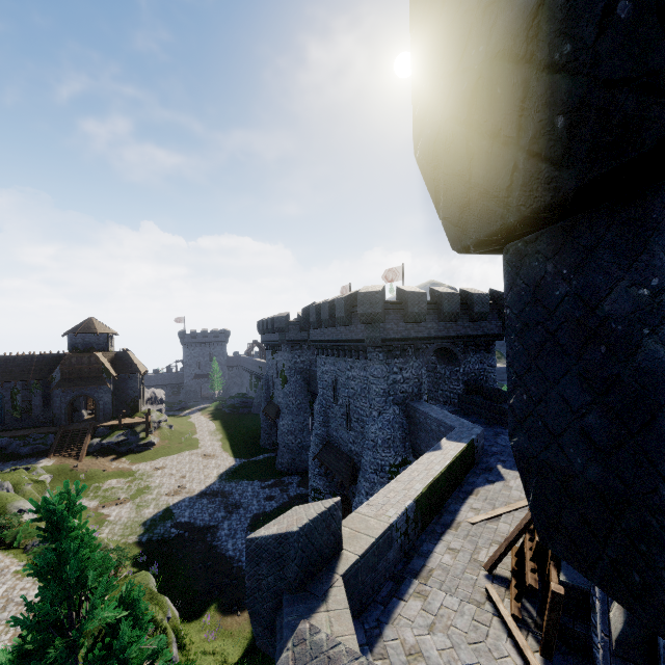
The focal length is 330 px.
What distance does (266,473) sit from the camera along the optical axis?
3600cm

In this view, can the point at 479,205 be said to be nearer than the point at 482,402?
Yes

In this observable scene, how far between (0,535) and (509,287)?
3122cm

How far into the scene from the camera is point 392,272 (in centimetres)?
3284

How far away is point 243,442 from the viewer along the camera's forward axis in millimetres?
46656

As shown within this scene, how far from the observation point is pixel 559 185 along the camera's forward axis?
4.36 ft

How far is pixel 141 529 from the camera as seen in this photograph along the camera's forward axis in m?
25.3

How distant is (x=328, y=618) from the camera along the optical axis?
15.8ft

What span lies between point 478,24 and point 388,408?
19072 mm

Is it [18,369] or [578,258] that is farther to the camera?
[18,369]

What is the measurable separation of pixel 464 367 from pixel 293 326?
67.6ft

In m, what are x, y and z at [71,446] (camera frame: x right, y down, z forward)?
(-30.36, 13.22, 38.62)

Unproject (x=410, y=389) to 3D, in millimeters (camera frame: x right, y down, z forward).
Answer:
(4789, 3457, 20297)

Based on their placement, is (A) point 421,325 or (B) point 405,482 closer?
(B) point 405,482

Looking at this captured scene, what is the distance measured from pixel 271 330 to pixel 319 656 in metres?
36.7

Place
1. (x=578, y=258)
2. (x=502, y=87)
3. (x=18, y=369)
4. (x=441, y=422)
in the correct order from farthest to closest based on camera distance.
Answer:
(x=18, y=369)
(x=441, y=422)
(x=578, y=258)
(x=502, y=87)

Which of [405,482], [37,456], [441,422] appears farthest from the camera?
[37,456]

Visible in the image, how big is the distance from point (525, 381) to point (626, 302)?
0.68 m

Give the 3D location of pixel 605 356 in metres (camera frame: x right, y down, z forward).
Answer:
(1.13, 0.10, 1.37)

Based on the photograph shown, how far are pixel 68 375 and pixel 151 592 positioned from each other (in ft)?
122

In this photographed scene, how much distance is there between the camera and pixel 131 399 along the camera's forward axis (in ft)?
156

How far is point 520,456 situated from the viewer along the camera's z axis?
1.93 metres

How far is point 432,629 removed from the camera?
18.9ft
